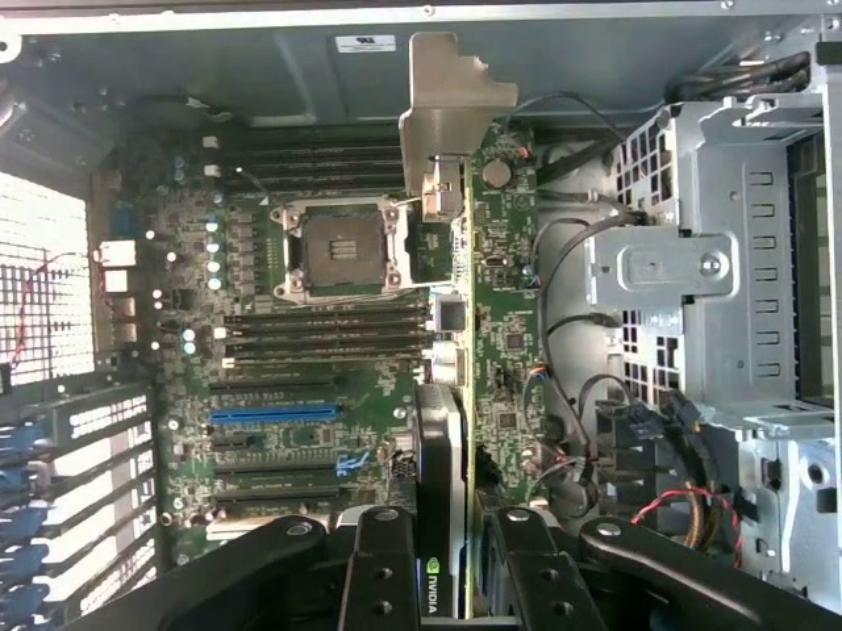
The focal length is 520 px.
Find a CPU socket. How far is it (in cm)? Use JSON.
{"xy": [344, 243], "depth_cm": 37.6}
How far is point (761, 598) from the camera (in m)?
0.078
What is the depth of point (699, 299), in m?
0.306
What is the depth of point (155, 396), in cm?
37.6
